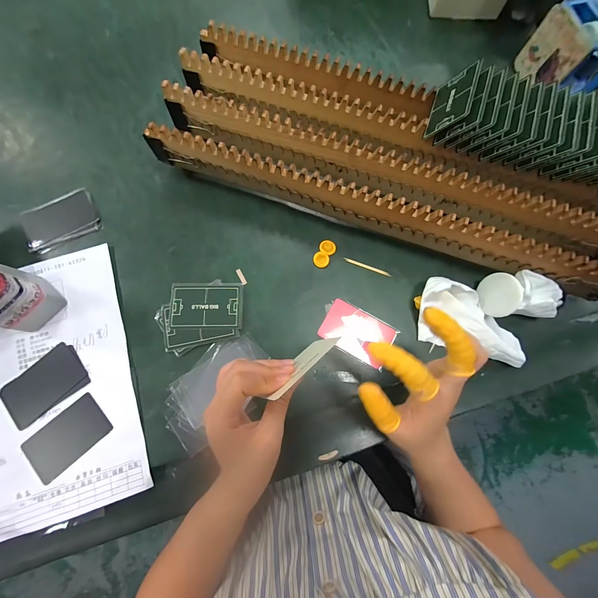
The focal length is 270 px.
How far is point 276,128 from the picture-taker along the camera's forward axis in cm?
32.0

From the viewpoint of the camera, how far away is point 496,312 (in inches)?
12.74

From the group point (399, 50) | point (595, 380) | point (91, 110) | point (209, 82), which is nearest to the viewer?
point (209, 82)

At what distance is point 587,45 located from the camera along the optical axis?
0.34 m

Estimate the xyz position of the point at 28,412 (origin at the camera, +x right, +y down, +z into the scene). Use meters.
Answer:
(-0.308, 0.129, 0.304)

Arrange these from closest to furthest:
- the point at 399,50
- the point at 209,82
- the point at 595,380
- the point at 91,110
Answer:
the point at 209,82 → the point at 91,110 → the point at 399,50 → the point at 595,380

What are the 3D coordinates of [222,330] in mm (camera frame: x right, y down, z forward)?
(-93, 38, 327)

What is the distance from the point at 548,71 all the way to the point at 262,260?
0.50 metres

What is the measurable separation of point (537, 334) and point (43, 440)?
0.60m

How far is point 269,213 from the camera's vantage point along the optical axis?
37.2 centimetres

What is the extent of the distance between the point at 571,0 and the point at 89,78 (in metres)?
0.69

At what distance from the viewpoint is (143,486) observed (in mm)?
289

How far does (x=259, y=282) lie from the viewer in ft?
1.14

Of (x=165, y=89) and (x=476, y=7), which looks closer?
(x=165, y=89)

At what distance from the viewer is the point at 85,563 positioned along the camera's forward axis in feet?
3.01

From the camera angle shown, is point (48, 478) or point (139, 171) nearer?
point (48, 478)

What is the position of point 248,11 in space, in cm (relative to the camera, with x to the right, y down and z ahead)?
(-8.7, -49.8, 46.3)

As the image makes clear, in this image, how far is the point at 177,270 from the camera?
1.139 feet

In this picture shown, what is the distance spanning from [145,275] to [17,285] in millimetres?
116

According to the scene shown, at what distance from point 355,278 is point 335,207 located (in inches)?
3.67

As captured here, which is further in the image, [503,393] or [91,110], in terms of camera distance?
[91,110]

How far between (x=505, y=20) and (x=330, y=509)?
0.79 meters

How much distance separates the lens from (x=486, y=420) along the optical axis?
1.04m
